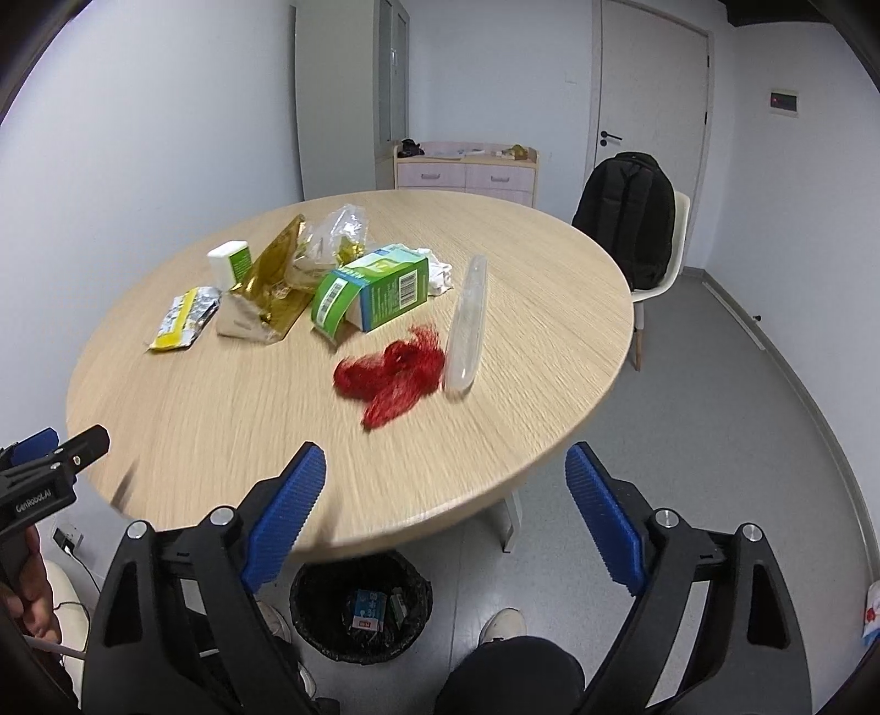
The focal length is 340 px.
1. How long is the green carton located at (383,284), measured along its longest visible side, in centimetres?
roughly 11.0 cm
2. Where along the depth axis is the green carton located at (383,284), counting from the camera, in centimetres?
roughly 26.5 cm
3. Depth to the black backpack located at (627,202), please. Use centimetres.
roughly 87.1 cm
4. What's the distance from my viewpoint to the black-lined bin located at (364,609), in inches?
roughly 24.5 in
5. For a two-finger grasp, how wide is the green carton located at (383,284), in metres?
roughly 0.060 m
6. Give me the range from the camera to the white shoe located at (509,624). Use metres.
roughly 0.584 m
